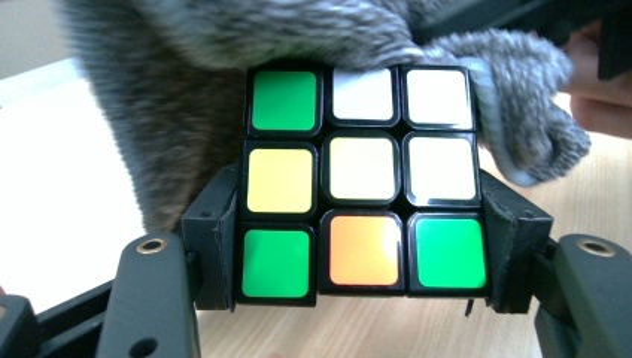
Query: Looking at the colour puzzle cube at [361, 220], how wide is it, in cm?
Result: Roughly 6.4 cm.
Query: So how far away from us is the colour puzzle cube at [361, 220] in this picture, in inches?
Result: The colour puzzle cube at [361, 220] sits about 3.3 in away.
